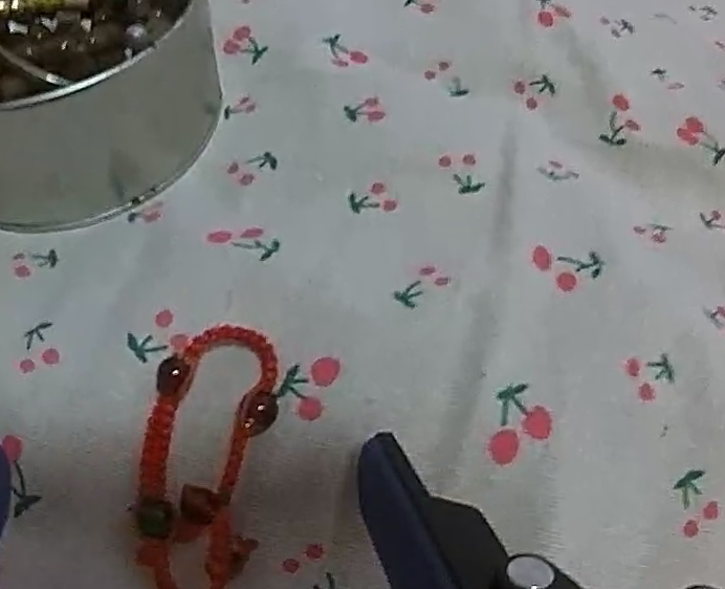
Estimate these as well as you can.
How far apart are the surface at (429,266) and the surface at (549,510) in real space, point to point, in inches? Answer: 2.4 inches
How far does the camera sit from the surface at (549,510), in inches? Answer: 4.8 inches
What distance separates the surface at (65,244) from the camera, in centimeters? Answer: 15.5 centimeters
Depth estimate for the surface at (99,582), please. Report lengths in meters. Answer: 0.111 meters
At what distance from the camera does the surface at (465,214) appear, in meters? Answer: 0.159 meters
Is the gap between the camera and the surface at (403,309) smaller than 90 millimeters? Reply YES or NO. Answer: NO
